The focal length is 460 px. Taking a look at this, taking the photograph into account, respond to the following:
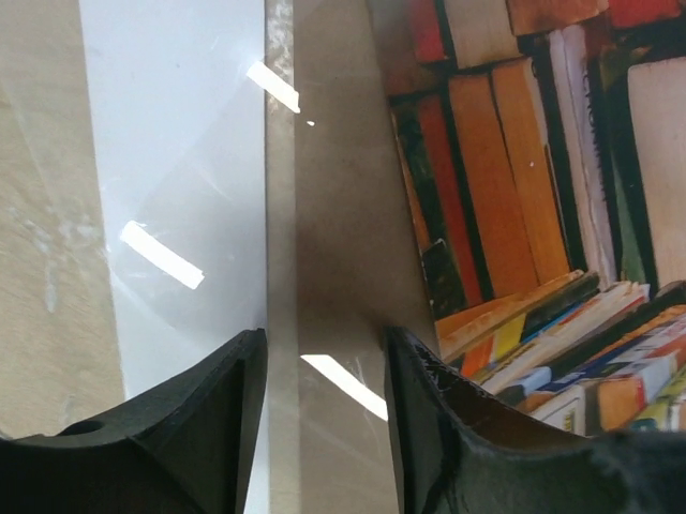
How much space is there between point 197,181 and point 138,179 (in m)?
0.017

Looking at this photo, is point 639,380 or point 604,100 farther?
point 639,380

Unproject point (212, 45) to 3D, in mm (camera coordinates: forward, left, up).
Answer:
(123, 35, 56)

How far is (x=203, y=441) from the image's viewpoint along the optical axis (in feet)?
0.264

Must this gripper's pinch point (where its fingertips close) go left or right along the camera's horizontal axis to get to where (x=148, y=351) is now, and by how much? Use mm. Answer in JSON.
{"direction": "left", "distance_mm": 59}

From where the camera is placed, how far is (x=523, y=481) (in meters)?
0.044

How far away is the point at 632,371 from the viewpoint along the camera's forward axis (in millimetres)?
150

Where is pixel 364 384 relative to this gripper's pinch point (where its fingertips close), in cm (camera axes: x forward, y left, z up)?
(0.5, -1.3, -1.6)

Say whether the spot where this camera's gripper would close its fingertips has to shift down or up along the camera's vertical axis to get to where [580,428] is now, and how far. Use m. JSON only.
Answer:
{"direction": "down", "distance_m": 0.033}

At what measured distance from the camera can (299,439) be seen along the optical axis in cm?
16.1

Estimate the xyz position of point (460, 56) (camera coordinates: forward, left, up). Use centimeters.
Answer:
(12.2, -3.1, 5.4)

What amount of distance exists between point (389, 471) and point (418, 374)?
8.1 centimetres

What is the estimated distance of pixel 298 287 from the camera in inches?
5.64

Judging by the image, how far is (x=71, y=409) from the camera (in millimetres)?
161

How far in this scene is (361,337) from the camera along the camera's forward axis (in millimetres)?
148

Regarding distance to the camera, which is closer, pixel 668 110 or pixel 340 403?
pixel 668 110

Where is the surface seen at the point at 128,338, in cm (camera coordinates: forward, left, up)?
(15.1, 7.0, -2.7)

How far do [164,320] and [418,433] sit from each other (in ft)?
0.309

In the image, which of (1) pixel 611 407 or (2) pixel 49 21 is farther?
(1) pixel 611 407

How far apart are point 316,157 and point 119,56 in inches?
2.34

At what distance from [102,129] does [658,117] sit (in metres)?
0.156

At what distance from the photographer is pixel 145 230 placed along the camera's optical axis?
139mm

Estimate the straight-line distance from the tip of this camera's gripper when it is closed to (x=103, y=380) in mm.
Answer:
78

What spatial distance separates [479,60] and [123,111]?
0.324 ft

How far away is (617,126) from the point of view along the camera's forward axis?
0.417 feet
